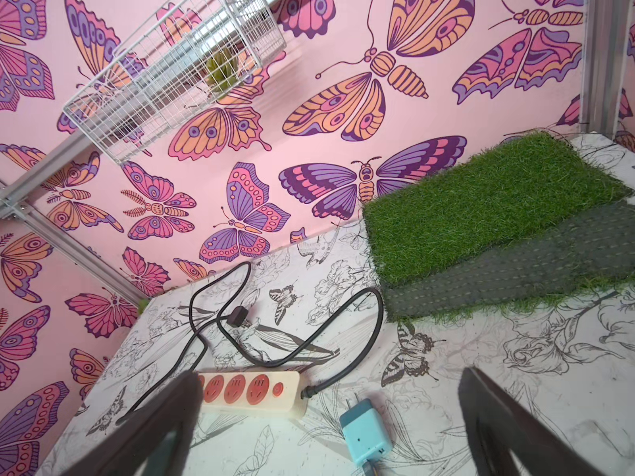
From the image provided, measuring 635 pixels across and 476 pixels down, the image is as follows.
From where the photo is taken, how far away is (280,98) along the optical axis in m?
0.493

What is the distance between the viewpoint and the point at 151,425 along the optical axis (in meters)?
0.074

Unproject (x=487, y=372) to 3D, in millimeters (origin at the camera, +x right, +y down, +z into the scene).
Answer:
(183, 134, 282)

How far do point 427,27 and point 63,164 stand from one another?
2.490 ft

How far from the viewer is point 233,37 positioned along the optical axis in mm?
382

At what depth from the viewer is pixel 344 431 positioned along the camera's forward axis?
11.42 inches

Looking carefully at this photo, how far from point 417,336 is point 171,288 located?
0.786 metres

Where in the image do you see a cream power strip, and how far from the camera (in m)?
(251,394), 0.380 m

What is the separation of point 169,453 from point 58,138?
2.556ft

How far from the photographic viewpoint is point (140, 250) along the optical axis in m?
0.780

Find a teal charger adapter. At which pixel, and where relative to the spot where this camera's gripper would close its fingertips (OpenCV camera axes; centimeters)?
[364, 432], offset (4.5, 14.0, 18.3)

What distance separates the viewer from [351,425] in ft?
0.952

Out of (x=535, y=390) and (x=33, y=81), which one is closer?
(x=535, y=390)

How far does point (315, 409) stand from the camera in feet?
1.150

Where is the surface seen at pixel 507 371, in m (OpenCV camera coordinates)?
(0.200, 0.130, 0.273)

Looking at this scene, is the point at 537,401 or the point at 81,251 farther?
the point at 81,251

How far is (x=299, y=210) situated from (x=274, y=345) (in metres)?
0.291

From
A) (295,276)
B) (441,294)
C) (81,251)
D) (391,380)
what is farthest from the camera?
(81,251)

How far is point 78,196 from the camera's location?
68.7cm
